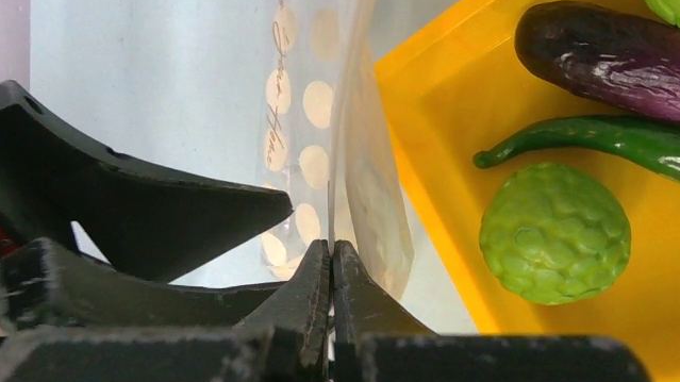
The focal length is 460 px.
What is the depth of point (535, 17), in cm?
23.8
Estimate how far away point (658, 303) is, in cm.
25.1
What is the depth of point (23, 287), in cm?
8.8
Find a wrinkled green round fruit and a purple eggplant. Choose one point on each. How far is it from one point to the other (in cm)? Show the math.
Wrinkled green round fruit: pixel (554, 239), depth: about 21.2 cm
Purple eggplant: pixel (620, 59), depth: about 21.5 cm
Difference across the image: about 9.2 cm
Depth difference = 21.5 - 21.2 = 0.3 cm
Straight-line distance = sqrt(difference across the image^2 + depth difference^2) = sqrt(9.2^2 + 0.3^2) = 9.2 cm
